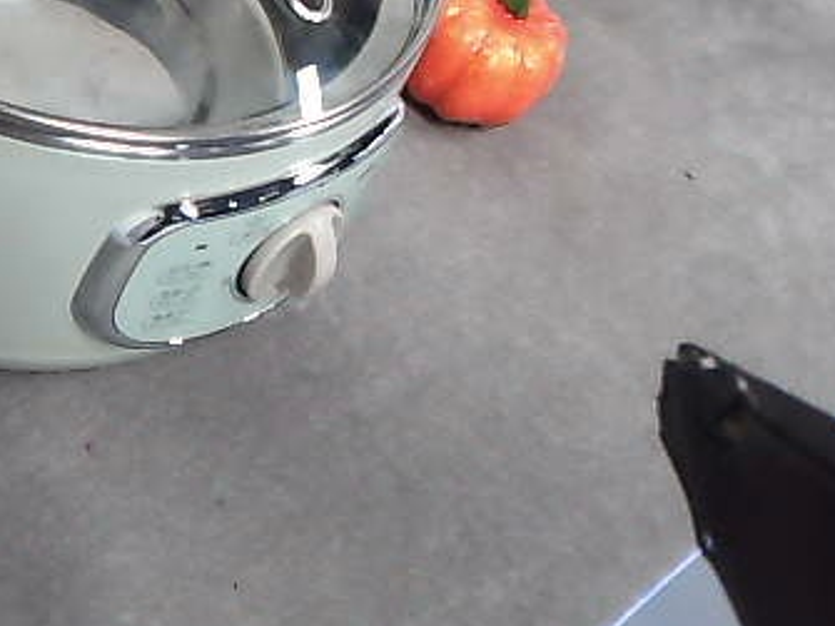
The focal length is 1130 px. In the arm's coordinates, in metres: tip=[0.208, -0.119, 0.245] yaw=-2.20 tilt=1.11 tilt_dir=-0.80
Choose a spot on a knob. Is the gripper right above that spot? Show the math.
Knob: pixel (295, 258)
Spot straight below the gripper: below the image
Gap right in the image ≈ 0.054 m
Gap up in the image ≈ 0.138 m
Image right, in the arm's axes = (cos(yaw), sin(yaw)) = (cos(-2.20), sin(-2.20)) = (-0.589, -0.808)
Image up, in the arm's axes = (-sin(yaw), cos(yaw)) = (0.808, -0.589)
Move = gap right × image right + gap up × image up = 0.054 × (-0.589, -0.808) + 0.138 × (0.808, -0.589) = (0.080, -0.125) m
New position = tip + move = (0.208, -0.119) + (0.080, -0.125) = (0.288, -0.244) m
Distance to move = √(0.080² + (-0.125)²) = 0.148 m
Lined up (within 0.02 m)? 0.148 ≥ 0.02, so no
